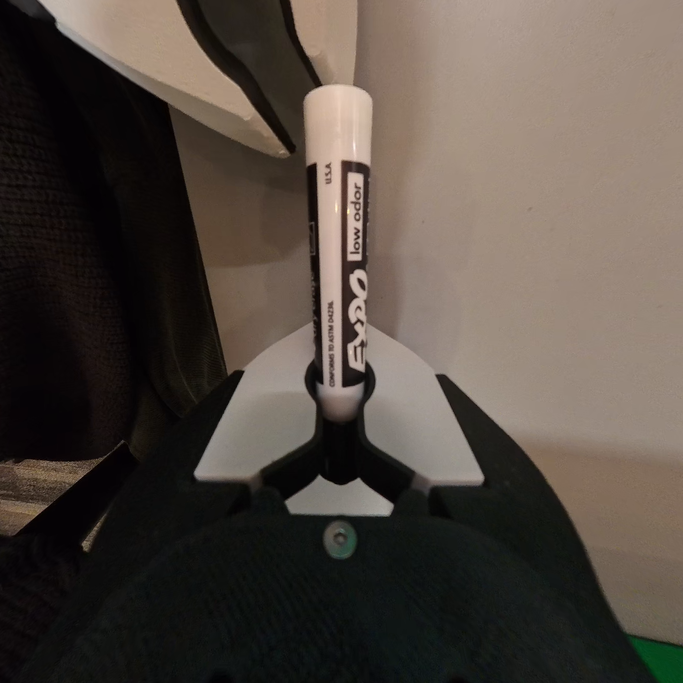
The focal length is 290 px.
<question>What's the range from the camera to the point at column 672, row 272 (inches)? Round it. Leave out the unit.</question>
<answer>5</answer>
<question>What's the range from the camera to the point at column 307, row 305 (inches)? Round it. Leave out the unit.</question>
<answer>6</answer>
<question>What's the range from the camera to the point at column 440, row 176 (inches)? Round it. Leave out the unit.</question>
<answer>5</answer>
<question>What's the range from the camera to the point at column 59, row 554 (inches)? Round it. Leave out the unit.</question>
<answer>8</answer>
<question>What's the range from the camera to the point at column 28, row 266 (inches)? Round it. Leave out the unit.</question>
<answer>6</answer>
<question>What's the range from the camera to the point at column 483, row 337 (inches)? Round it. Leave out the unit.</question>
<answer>6</answer>
